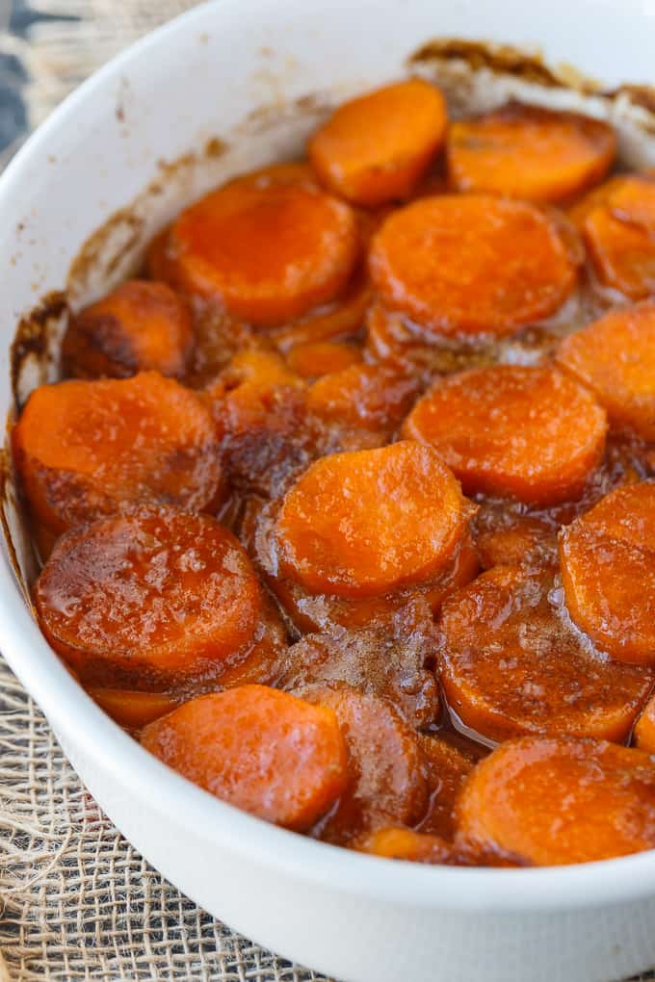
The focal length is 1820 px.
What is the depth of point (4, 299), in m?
0.465
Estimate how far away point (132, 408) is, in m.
0.463
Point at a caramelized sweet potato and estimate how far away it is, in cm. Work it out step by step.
Location: (150, 598)
Opposite edges: (35, 600), (262, 596)
Span in pixels = sqrt((262 - 35)^2 + (600 - 596)^2) = 227 px
Actual span ≈ 5.3 cm
Distance from the camera = focal length * actual span / span in pixels = 1820 * 5.3 / 227 = 42.5 cm
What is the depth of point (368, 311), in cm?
50.5
